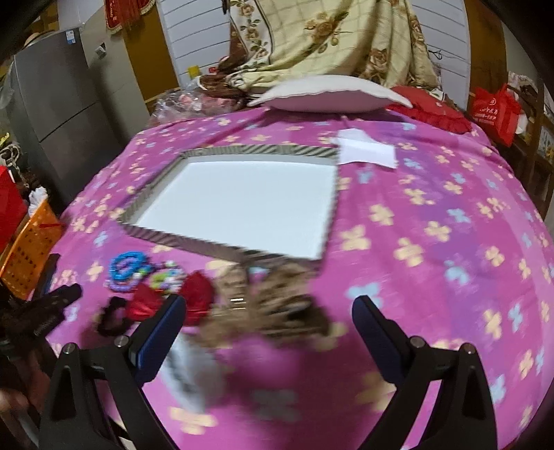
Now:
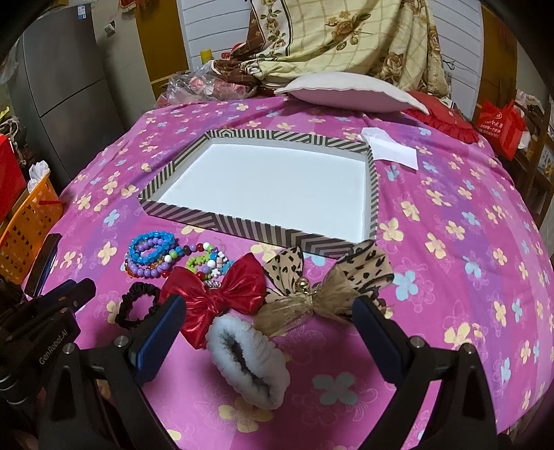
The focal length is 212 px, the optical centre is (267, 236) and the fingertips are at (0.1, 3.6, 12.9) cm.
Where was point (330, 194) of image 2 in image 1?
[292, 205]
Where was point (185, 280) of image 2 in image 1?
[148, 295]
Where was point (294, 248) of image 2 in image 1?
[243, 263]
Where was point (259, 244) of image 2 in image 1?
[215, 261]
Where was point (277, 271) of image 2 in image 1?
[224, 286]
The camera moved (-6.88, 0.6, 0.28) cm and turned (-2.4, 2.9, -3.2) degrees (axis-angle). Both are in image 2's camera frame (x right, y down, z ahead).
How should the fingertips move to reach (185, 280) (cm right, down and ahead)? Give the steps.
In image 1: (148, 295)
Lens distortion: too large to triangulate
Estimated depth ≈ 19.9 cm
Right of the camera ≈ -8.2 cm
Down from the camera ≈ 4.4 cm
Offset = (right, down, depth) − fingertips = (-8.2, 4.4, 19.9) − (0.1, 3.6, 12.9) = (-8.3, 0.8, 7.0) cm
If I closed now, would that point be between the fingertips? no
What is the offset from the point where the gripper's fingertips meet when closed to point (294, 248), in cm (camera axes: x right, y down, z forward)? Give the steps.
In image 1: (243, 263)
Lens distortion: small
Without the rotation = (243, 263) rotated by (2.4, -2.9, 3.2) degrees = (231, 252)
Parallax in x = 231 − 294 = -63 px
Pixels from centre = 231 − 267 = -36 px
Depth = (focal length × move right − pixels from centre × move ahead) ÷ parallax = (212 × (-6.88) − (-36) × 0.28) ÷ (-63) = (-1458.56 − (-10.08)) ÷ (-63) = -1448.48 ÷ (-63) = 23.0 cm
Right of the camera = (x − centre x) × depth ÷ focal length = (294 − 267) × 23.0 ÷ 212 = 2.9 cm
Down from the camera = (y − centre y) × depth ÷ focal length = (248 − 236) × 23.0 ÷ 212 = 1.3 cm
Offset = (right, down, depth) − fingertips = (2.9, 1.3, 23.0) − (0.1, 3.6, 12.9) = (2.8, -2.3, 10.1) cm
If I closed now, would that point be between the fingertips? no
